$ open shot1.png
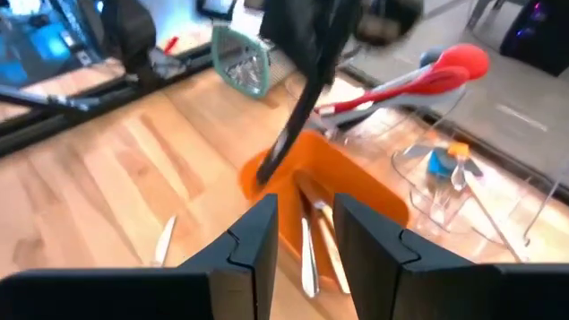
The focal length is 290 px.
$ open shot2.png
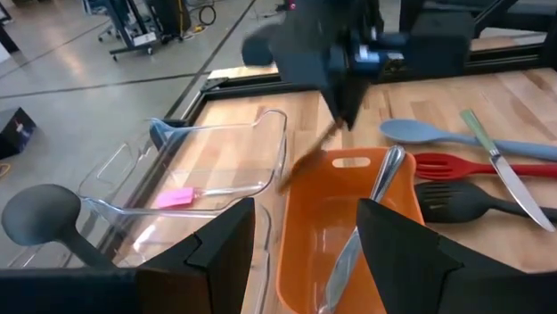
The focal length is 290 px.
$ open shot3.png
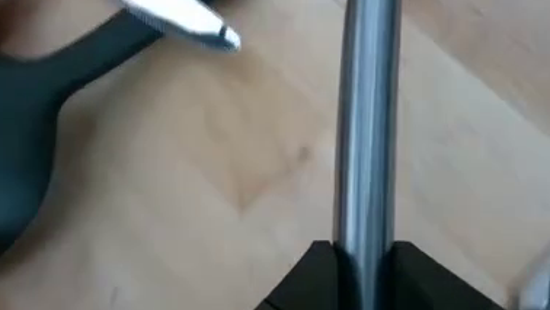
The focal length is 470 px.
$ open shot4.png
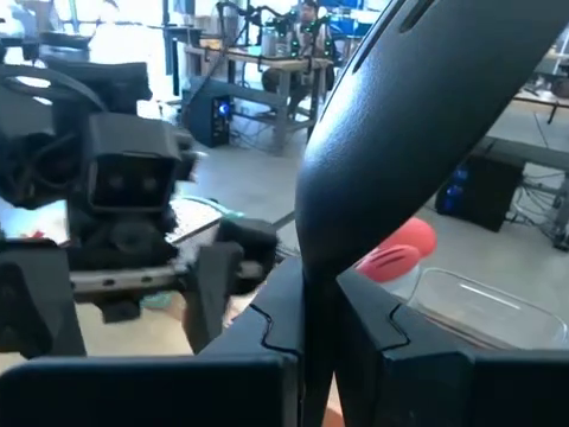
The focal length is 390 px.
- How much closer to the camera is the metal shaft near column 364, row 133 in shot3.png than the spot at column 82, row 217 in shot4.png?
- 4.5 in.
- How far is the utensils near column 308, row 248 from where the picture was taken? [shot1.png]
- Around 13.8 in.
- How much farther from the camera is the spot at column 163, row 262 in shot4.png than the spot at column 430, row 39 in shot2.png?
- 1.3 in.
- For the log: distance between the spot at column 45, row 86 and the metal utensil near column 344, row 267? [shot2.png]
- Around 182.8 in.
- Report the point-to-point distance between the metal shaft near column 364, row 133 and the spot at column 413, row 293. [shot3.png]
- Around 1.4 in.
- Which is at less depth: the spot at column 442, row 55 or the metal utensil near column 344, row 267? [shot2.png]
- The spot at column 442, row 55.
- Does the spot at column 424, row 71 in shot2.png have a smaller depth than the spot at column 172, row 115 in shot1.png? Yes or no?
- Yes.
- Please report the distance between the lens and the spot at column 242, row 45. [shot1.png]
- Around 24.2 in.
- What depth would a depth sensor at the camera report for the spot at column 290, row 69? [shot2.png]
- Around 7.9 in.
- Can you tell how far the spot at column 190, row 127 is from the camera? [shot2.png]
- Around 24.2 in.
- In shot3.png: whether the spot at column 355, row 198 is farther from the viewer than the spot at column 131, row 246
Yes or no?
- No.
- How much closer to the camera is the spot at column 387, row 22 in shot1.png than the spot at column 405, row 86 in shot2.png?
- 13.6 in.
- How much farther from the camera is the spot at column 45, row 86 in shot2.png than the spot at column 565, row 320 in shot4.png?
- 68.4 in.
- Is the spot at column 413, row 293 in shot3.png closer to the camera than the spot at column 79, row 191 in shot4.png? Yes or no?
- Yes.
